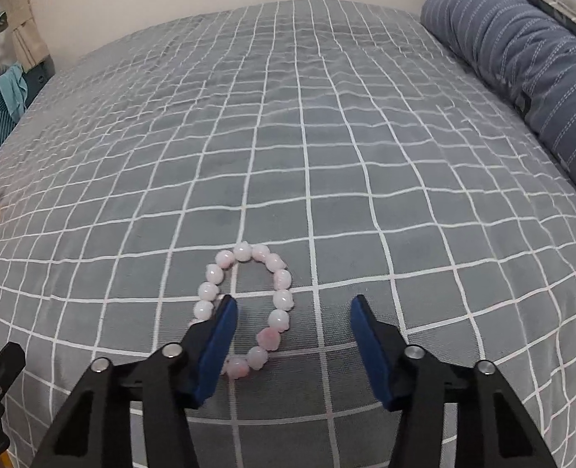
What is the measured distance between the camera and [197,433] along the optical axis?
10.1 cm

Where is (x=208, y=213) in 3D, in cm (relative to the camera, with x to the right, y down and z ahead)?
(-6.1, -1.6, 19.1)

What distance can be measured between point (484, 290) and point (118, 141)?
0.426 meters

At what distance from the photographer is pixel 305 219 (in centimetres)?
18.3

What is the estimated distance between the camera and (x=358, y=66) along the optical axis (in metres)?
0.371

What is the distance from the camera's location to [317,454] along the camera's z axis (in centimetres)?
9.5

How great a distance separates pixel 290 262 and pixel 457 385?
120 millimetres

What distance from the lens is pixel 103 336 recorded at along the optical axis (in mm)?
132

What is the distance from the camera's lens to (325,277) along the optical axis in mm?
155

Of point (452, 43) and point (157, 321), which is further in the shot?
point (452, 43)

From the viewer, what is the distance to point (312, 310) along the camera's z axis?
142 mm

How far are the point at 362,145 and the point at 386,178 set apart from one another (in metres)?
0.050

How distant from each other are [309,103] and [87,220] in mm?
284

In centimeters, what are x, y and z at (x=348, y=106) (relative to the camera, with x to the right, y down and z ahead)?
(7.3, -15.8, 28.4)

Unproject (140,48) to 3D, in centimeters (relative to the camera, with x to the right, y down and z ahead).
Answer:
(-44.8, -55.7, 52.7)

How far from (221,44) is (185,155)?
0.441 metres

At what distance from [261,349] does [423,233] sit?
13.6 cm

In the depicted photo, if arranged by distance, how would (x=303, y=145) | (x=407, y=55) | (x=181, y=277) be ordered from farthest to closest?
(x=407, y=55) > (x=303, y=145) > (x=181, y=277)

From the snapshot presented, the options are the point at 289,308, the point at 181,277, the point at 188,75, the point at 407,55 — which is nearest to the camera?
the point at 289,308

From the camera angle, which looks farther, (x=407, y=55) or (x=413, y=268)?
(x=407, y=55)

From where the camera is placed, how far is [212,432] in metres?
0.102

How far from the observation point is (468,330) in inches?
4.90

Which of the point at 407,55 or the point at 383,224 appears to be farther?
the point at 407,55
